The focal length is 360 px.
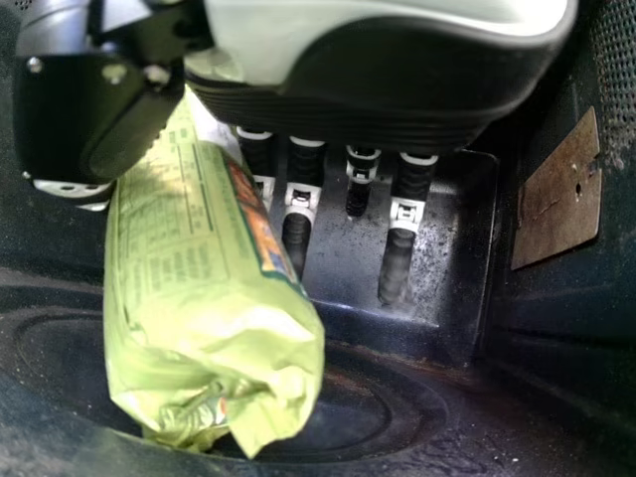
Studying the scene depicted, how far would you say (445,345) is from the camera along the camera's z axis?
291 millimetres

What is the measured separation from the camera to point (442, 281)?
311 mm

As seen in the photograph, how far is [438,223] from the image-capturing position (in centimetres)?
32.0

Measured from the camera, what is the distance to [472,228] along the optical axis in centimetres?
30.5

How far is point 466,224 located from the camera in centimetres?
31.1

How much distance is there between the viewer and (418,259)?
319 mm

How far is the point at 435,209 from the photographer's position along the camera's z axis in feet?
1.058

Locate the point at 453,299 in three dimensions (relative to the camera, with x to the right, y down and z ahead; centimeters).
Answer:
(10.7, 7.4, 30.2)

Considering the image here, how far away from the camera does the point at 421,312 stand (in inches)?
12.29

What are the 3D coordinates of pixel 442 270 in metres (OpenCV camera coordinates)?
(0.100, 0.050, 0.313)

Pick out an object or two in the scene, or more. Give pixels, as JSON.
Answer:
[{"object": "packet", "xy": [204, 288]}]
